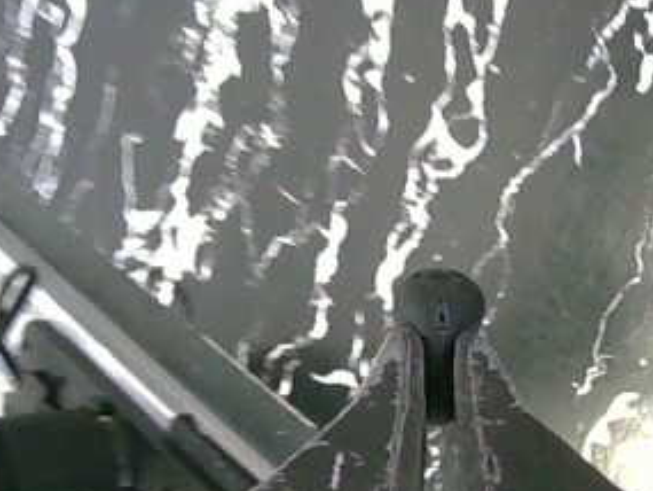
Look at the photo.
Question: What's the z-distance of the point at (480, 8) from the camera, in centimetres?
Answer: 32.5

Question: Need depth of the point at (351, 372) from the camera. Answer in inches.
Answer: 14.3

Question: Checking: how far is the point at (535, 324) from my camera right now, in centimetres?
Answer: 30.4

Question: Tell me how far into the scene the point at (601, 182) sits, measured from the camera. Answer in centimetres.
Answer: 28.9

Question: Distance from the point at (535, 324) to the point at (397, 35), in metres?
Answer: 0.127

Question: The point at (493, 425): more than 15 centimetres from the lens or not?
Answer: No.

